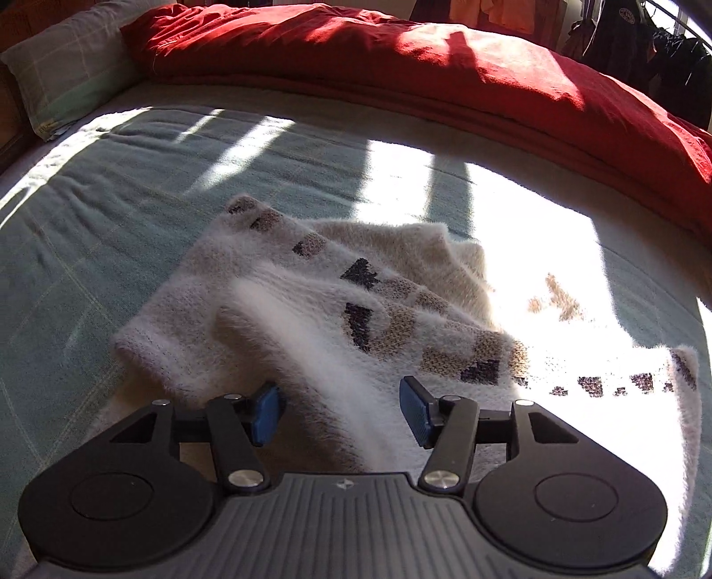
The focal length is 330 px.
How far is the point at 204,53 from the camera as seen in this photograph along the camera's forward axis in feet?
1.805

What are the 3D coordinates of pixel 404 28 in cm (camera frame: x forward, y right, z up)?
(52.0, 12.9, 60.0)

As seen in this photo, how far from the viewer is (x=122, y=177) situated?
0.383m

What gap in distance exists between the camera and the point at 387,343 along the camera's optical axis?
8.36 inches

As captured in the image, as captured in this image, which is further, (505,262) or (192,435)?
(505,262)

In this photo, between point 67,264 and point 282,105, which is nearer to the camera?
point 67,264

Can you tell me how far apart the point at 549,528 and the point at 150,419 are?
98mm

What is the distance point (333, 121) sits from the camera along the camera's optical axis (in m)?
0.457

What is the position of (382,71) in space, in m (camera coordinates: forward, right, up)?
(0.455, 0.063, 0.395)

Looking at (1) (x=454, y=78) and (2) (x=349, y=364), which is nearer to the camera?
(2) (x=349, y=364)

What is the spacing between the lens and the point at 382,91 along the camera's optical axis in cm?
47.6

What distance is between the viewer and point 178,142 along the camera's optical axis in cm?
43.3

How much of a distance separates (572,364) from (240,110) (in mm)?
597

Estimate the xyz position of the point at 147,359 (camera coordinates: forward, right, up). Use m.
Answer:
(0.196, -0.135, -0.036)

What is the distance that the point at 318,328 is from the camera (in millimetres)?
214

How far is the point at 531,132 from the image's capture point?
1.363 feet

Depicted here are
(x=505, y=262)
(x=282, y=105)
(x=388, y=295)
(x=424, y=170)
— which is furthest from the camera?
(x=282, y=105)

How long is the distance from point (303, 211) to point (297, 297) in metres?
0.142

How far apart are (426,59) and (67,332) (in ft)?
2.013

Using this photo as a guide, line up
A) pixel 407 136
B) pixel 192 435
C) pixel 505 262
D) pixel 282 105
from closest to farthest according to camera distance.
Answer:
1. pixel 192 435
2. pixel 505 262
3. pixel 407 136
4. pixel 282 105

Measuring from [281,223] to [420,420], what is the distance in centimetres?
21.9

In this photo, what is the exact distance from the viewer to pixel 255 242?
0.874 feet

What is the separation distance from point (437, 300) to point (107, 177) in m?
0.499
